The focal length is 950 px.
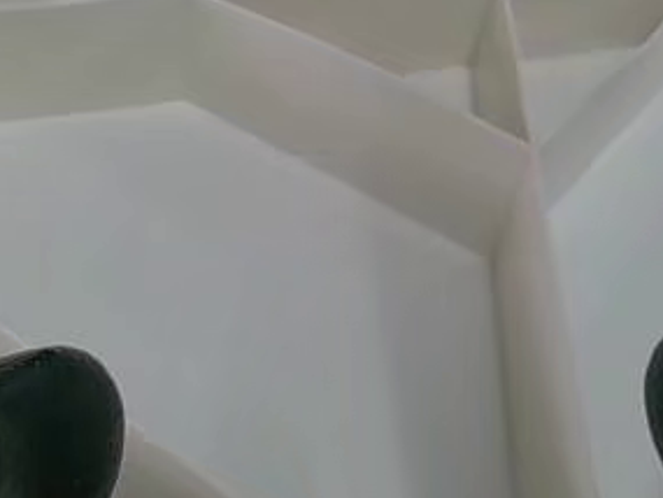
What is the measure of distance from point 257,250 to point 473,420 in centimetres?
5.3

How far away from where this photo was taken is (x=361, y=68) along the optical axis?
0.184m

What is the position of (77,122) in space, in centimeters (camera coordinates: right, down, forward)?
(-5.4, -2.7, 19.9)

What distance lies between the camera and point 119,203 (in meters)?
0.180

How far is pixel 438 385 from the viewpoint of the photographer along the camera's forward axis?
15.3 cm

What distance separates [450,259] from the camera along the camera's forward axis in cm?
17.9

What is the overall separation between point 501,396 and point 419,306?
2.4 centimetres

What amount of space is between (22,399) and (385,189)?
115 mm

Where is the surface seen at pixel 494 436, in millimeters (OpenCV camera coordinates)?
(25, 29, 146)

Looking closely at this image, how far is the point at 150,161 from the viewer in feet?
0.630

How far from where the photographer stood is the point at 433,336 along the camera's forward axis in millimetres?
163

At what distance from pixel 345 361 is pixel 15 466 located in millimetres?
83

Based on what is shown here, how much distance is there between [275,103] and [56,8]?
0.048 metres

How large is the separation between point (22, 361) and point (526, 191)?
10.5 centimetres

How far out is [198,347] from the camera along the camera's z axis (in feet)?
0.506

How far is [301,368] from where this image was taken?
15.3cm

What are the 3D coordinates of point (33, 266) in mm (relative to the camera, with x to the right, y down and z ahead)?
(-53, 3, 165)

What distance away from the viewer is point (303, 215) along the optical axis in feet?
0.608
